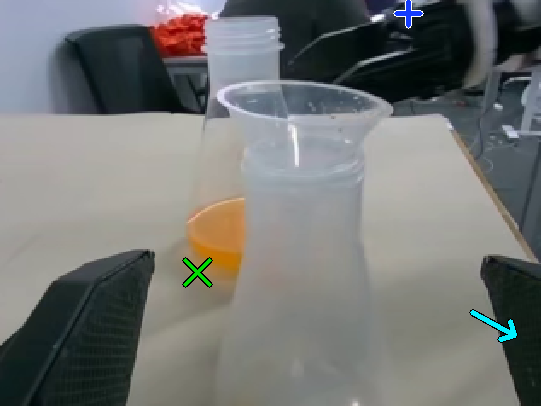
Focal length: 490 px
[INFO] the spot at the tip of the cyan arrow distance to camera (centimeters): 9
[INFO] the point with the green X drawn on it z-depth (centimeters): 31
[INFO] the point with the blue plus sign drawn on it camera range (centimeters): 27
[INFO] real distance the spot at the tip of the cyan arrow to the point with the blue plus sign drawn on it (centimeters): 22
